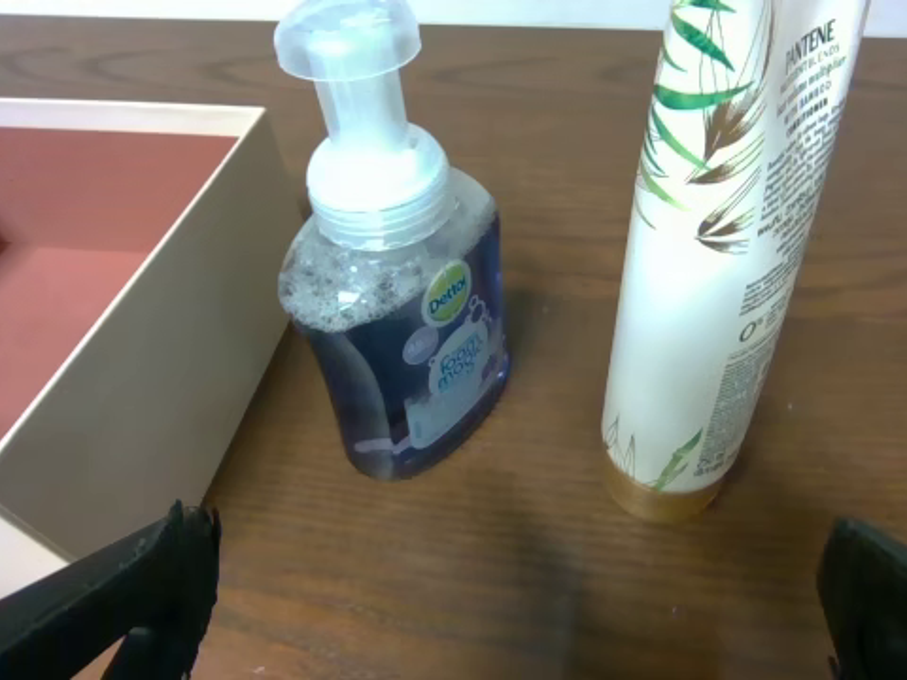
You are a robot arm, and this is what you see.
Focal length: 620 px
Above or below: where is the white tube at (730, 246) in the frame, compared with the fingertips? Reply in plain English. The white tube at (730, 246) appears above the fingertips in the frame.
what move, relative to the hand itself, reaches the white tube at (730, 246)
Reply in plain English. The move that takes the tool tip to the white tube at (730, 246), in its own frame, is 48 mm right, 32 mm up and 63 mm forward.
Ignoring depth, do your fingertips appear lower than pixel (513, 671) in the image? No.
